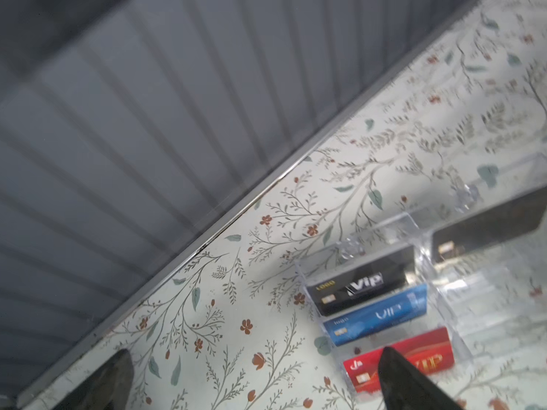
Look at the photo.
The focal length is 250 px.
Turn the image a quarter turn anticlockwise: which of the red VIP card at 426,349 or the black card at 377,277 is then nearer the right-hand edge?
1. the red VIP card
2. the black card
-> 1.
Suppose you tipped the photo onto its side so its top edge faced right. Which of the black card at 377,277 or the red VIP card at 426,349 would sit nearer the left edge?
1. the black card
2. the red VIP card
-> 2.
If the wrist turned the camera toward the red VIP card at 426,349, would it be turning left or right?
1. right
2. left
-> 1.
